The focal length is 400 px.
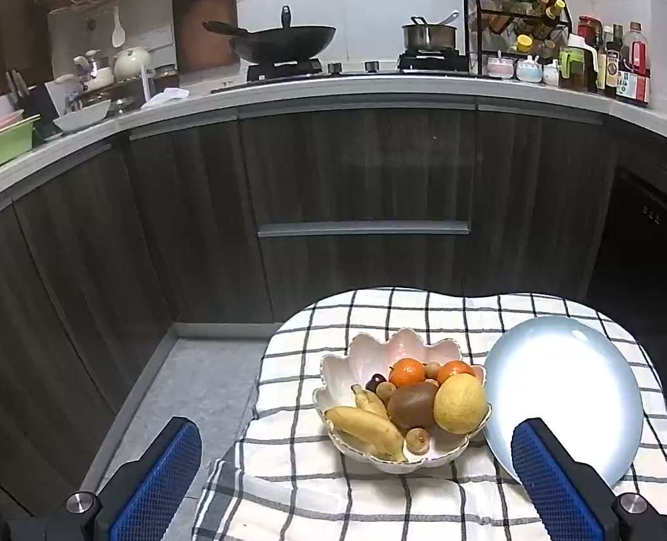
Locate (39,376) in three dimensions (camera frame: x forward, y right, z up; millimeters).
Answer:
(675, -664, -214)

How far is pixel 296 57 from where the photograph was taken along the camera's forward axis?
3.528 ft

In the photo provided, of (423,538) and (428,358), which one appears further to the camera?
(428,358)

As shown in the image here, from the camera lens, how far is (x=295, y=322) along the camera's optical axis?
2.043ft

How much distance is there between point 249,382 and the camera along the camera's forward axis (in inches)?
46.24

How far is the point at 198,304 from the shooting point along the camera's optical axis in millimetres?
1271

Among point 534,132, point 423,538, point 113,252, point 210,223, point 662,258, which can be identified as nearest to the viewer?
point 423,538

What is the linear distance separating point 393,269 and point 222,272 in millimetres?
520

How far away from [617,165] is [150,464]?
3.706 feet

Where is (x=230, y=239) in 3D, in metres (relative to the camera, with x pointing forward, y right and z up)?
(1.128, -0.303, 0.093)

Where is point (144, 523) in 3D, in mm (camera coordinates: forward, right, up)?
(69, -45, -57)

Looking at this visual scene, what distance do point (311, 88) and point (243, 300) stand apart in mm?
685

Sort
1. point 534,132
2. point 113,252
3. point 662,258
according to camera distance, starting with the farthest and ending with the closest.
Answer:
point 113,252 > point 534,132 > point 662,258

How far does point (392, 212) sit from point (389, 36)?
0.759 m

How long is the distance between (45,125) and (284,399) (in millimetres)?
1285

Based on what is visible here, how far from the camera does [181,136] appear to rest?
38.37 inches

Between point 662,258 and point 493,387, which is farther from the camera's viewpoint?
point 662,258

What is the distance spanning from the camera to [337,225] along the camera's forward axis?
107.5cm

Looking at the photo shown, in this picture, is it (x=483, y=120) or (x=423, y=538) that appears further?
(x=483, y=120)

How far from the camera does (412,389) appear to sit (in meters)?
0.408

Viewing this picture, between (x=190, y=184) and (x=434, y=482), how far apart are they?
3.208 ft

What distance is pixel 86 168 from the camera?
0.853 metres

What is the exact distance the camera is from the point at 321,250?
1.116 metres
